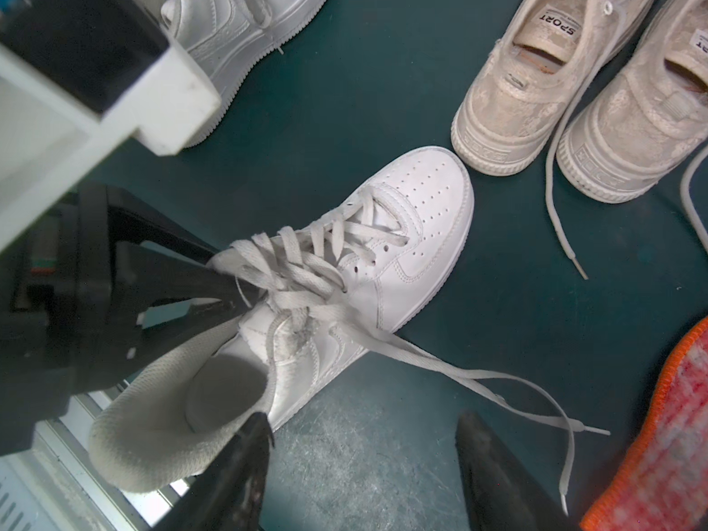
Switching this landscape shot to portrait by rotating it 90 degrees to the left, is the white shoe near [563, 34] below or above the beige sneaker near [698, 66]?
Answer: below
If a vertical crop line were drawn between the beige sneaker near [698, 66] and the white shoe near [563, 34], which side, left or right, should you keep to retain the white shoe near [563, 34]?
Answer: left
